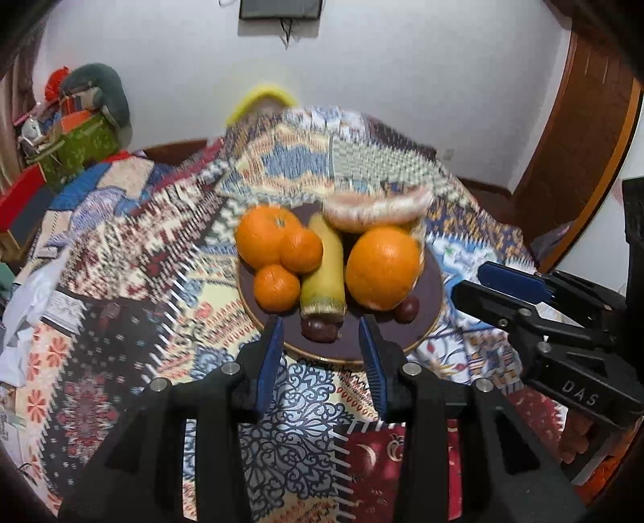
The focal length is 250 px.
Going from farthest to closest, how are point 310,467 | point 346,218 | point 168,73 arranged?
point 168,73, point 346,218, point 310,467

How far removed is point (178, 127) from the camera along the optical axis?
3.645 feet

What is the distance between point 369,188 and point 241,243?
0.705ft

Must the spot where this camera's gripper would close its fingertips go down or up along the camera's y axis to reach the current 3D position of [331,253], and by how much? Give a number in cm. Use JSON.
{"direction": "up", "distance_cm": 4.0}

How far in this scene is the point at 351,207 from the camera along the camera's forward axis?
20.4 cm

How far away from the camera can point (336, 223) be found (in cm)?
21.5

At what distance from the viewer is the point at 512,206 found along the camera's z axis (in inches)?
67.04

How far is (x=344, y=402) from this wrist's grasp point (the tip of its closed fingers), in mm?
74

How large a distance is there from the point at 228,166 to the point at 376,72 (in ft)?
3.992

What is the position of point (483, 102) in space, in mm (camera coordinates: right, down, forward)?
(1088, -1067, 1164)

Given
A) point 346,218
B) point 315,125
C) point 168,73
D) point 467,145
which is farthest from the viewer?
point 467,145

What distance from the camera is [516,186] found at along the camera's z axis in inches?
64.98

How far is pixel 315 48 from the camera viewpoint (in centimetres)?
92.3

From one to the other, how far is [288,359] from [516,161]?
238.2cm

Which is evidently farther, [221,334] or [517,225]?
[517,225]

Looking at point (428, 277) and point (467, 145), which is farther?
point (467, 145)

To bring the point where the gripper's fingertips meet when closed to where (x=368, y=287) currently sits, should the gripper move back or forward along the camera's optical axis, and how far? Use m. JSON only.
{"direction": "forward", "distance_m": 0.045}

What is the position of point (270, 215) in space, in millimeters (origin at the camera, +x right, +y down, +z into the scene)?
(-44, -36, 201)

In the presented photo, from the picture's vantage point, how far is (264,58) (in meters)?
0.930

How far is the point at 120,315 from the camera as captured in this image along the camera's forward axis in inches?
6.22

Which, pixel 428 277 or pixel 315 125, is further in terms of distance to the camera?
pixel 315 125

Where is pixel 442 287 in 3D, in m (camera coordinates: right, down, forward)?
(0.111, 0.027, 0.212)

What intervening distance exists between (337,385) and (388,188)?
0.924ft

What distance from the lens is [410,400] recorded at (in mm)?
65

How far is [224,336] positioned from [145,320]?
7.5cm

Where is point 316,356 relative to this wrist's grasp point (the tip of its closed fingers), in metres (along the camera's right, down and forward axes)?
(-0.004, 0.031, 0.029)

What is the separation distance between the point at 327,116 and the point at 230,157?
0.818ft
